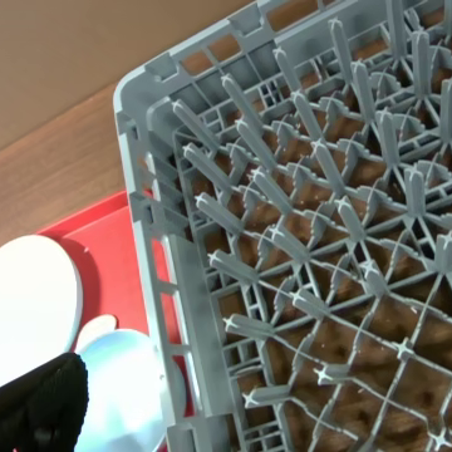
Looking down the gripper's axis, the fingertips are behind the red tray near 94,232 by 35.8 centimetres.
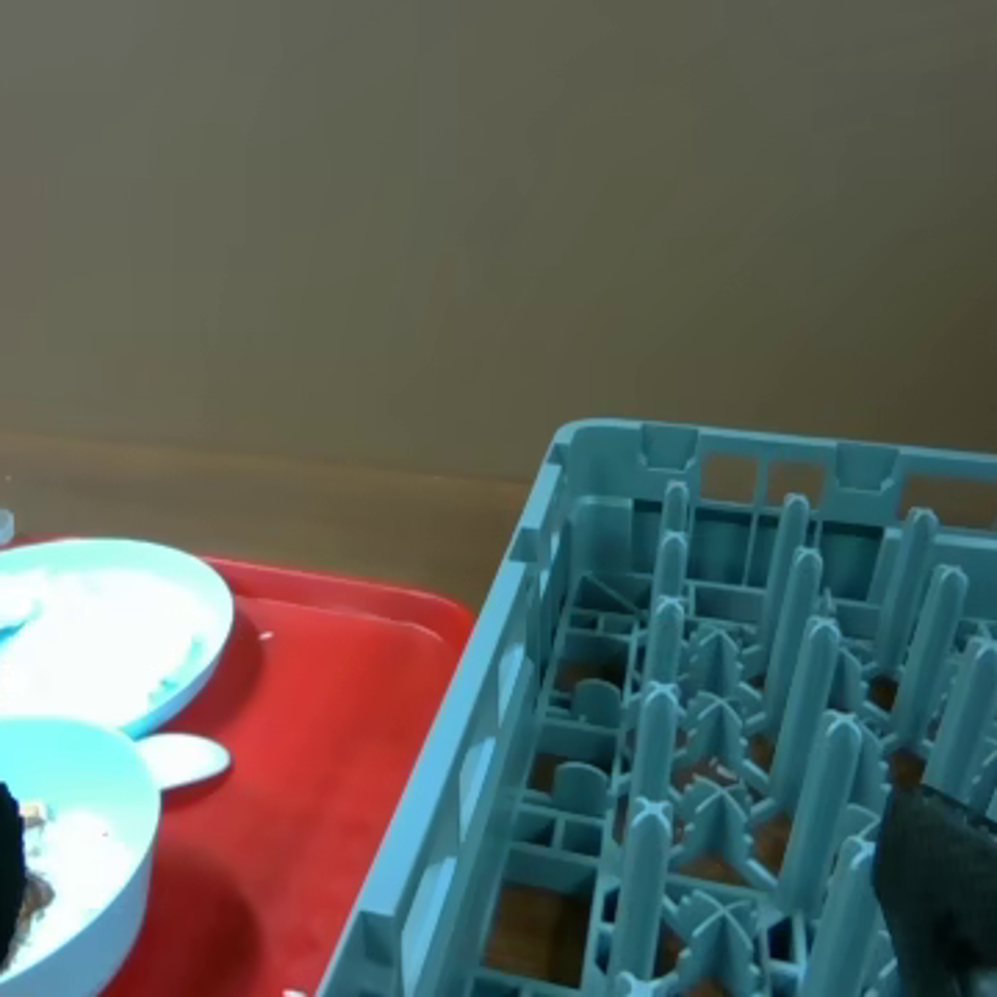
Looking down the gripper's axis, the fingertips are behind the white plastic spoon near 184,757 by 21.1 centimetres.
